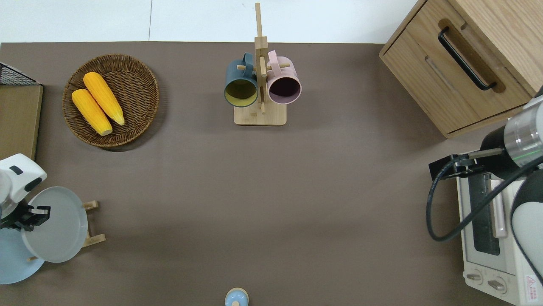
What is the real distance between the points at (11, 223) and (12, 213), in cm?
3.2
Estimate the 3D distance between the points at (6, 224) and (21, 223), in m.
0.06
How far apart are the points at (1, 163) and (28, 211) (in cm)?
11.4
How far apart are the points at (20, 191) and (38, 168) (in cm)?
5.1
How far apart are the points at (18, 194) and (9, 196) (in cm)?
1.9
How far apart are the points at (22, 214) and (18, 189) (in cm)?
8.8
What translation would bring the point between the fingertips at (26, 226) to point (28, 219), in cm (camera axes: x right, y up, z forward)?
3.4, 2.4, -3.5
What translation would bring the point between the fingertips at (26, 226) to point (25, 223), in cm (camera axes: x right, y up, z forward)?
4.4, 2.1, -5.5
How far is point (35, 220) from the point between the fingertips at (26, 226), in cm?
7.5
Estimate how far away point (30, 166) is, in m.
0.54
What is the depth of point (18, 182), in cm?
51.1
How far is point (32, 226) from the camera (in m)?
0.65
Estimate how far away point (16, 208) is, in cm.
53.4
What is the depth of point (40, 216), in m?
0.61
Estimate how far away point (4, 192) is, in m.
0.48
